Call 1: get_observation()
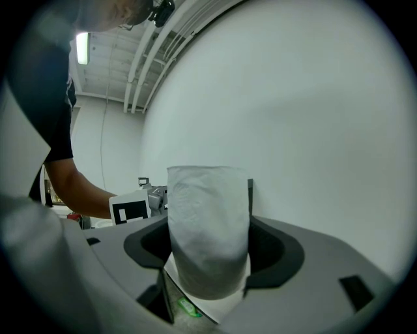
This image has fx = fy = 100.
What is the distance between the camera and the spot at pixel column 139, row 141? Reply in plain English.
Its depth is about 185.1 centimetres.
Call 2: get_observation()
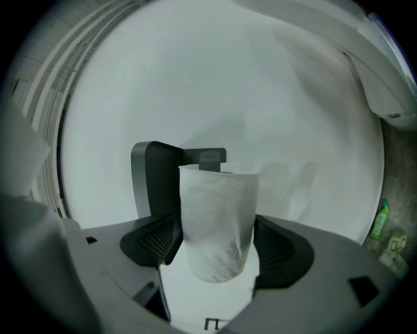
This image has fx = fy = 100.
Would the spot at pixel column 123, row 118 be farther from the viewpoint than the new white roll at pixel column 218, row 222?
yes
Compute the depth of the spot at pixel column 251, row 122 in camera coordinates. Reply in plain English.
The depth is 16.6 centimetres.
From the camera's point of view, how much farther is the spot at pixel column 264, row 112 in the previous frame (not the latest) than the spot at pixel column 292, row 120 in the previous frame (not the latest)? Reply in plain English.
Roughly 4.7 centimetres.
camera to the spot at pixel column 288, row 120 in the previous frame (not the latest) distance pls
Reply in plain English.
17.6 centimetres.
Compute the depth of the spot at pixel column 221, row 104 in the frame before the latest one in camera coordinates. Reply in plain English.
That's 32.6 centimetres.
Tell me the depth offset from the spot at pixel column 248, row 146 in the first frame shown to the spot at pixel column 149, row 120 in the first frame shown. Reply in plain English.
103.8 centimetres behind.
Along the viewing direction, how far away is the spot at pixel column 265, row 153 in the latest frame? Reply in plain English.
I'd say 16.8 centimetres.
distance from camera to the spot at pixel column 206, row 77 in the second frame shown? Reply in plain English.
Looks like 16.6 centimetres.
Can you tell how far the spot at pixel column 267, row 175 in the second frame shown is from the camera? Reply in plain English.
I'd estimate 16.5 centimetres.
